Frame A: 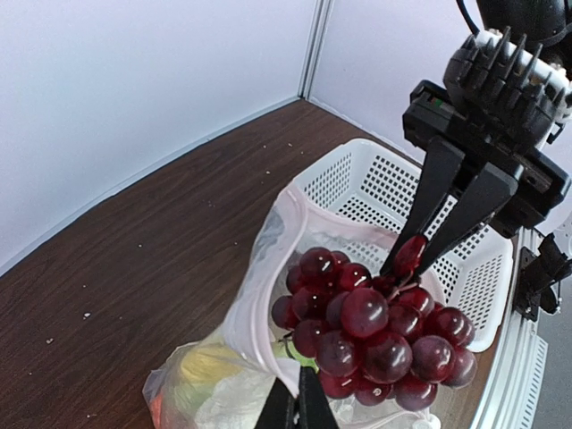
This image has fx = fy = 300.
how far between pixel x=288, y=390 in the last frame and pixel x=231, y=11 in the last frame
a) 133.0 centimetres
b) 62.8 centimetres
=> b) 62.8 centimetres
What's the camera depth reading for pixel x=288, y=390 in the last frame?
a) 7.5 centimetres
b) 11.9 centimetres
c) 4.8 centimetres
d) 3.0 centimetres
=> a) 7.5 centimetres
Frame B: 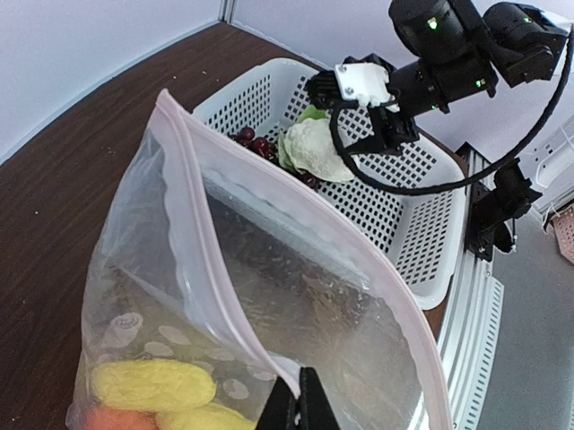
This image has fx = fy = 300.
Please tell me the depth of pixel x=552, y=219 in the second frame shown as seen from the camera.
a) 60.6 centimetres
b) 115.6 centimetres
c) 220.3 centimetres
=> a) 60.6 centimetres
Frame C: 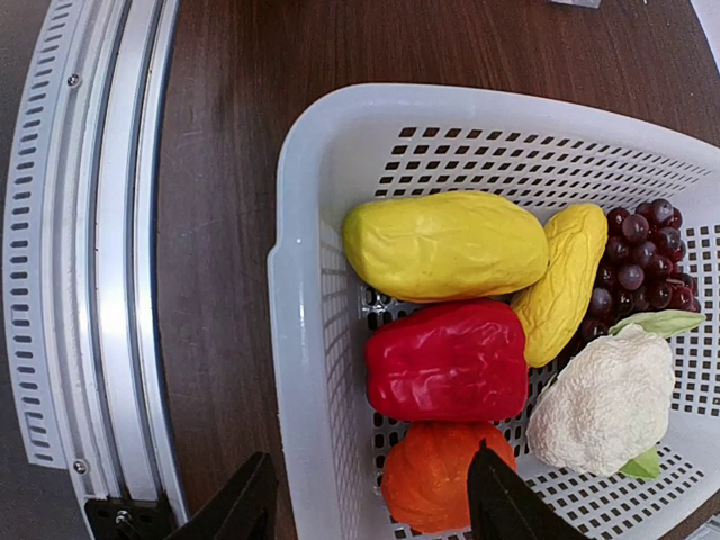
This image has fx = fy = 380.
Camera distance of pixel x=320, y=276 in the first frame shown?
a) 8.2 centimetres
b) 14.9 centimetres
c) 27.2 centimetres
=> b) 14.9 centimetres
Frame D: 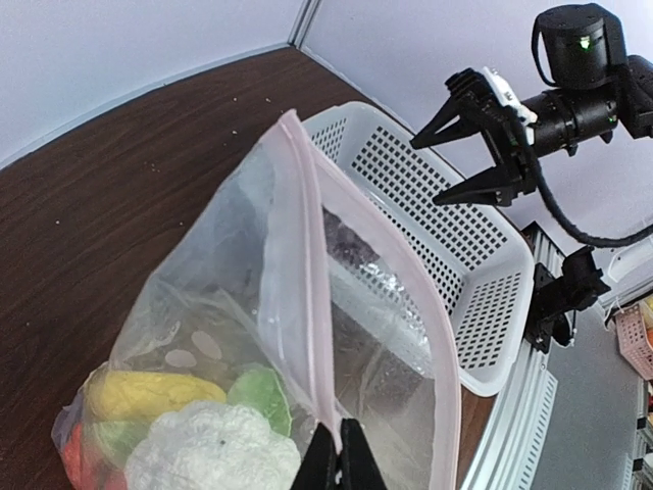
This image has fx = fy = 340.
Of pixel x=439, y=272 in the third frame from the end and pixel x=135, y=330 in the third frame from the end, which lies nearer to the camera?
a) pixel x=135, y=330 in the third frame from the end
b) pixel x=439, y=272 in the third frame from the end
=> a) pixel x=135, y=330 in the third frame from the end
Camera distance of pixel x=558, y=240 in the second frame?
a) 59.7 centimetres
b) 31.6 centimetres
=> a) 59.7 centimetres
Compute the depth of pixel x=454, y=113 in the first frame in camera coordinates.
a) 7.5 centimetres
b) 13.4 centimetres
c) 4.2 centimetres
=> b) 13.4 centimetres
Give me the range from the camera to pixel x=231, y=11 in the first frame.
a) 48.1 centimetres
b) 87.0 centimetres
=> a) 48.1 centimetres
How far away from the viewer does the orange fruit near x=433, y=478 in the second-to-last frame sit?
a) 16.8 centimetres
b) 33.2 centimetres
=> a) 16.8 centimetres
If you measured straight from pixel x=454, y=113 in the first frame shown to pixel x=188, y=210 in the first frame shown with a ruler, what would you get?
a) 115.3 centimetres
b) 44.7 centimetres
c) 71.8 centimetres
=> b) 44.7 centimetres
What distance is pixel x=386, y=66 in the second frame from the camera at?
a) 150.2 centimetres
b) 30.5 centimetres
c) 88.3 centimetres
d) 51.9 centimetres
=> b) 30.5 centimetres
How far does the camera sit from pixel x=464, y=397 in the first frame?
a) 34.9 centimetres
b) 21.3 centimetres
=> a) 34.9 centimetres
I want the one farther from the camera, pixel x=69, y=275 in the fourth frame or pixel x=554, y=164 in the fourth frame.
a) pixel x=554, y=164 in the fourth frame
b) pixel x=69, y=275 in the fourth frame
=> a) pixel x=554, y=164 in the fourth frame
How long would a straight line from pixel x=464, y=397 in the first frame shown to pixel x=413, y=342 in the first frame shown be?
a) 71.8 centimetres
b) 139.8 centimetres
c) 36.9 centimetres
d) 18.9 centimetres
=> c) 36.9 centimetres
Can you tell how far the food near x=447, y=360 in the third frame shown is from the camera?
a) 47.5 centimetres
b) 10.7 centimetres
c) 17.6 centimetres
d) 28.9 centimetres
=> c) 17.6 centimetres
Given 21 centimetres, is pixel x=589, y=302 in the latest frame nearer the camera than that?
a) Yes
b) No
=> b) No
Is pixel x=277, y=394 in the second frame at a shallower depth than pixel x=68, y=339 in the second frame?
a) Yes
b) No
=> a) Yes
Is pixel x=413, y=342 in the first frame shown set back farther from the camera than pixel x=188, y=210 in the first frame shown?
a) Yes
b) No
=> b) No
